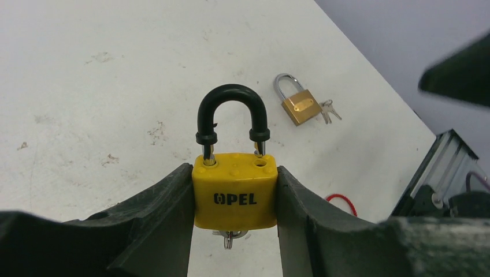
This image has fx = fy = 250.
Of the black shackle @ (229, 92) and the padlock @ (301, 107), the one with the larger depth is the padlock.
